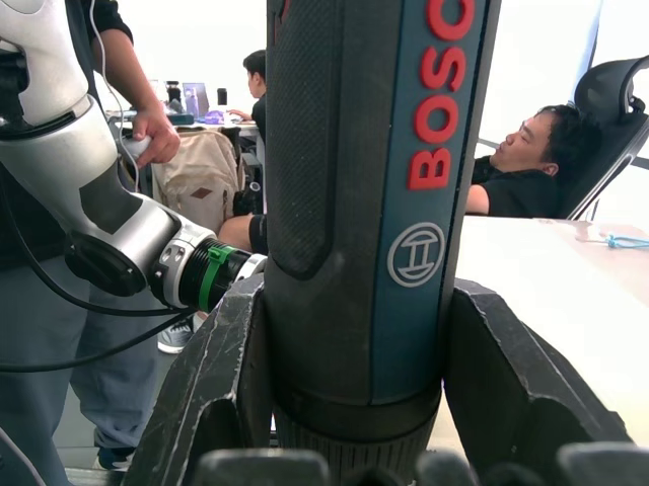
Prompt: depth from camera for the barrel at pixel (365,203)
Reply in plain English.
Response: From the viewpoint of this photo, the barrel at pixel (365,203) is 59 mm away.

Prompt: The point at (112,192) — depth? Reply in plain English.
Response: The camera is separated from the point at (112,192) by 285 mm.

Prompt: Between the point at (301,177) and the point at (175,193), which is at greater depth? Reply in plain English.
Response: Comparing the point at (175,193) and the point at (301,177), the more distant object is the point at (175,193).

Prompt: How far is the point at (332,192) to the barrel at pixel (365,203)? Reply in plain English.
Response: The 3D distance between the point at (332,192) and the barrel at pixel (365,203) comes to 5 mm.

Prompt: What distance separates the point at (86,106) from the camera? Reply in plain English.
Response: As far as I can tell, the point at (86,106) is 255 mm from the camera.

Prompt: Out of the point at (332,192) and the point at (86,139), which is closer in? Reply in plain English.
Response: Between the point at (332,192) and the point at (86,139), the one closer to the camera is the point at (332,192).

